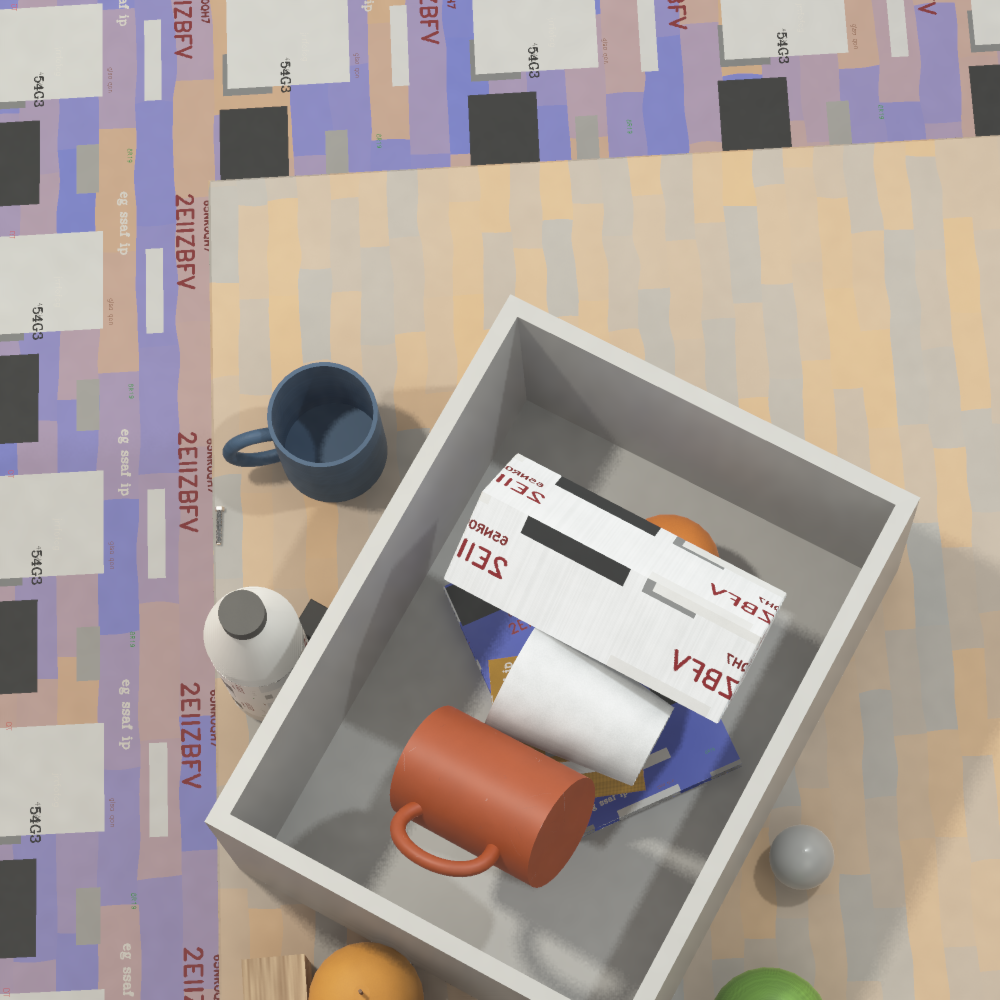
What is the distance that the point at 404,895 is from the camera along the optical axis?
1.986 metres

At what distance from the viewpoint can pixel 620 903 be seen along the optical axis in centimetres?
197.8

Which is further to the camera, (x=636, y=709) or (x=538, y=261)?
(x=538, y=261)

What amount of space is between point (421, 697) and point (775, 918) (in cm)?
28.5

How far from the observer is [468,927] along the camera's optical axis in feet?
6.489

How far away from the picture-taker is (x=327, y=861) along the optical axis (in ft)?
6.548

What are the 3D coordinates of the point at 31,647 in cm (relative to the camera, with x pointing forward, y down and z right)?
(300.5, 15.1, -48.1)

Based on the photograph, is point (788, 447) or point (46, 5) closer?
point (788, 447)

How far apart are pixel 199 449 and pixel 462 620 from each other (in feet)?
3.539

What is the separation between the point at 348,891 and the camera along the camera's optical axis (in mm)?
1820

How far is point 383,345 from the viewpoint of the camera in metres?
2.108

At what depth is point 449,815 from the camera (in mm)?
1825

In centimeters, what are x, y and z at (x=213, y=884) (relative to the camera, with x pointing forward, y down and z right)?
(292.4, 38.4, -28.6)

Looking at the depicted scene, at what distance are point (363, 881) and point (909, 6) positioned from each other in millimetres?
1523

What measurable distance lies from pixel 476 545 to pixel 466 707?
20.5 cm

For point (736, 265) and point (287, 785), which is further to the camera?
point (736, 265)

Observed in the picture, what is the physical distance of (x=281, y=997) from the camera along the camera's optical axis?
1.931m
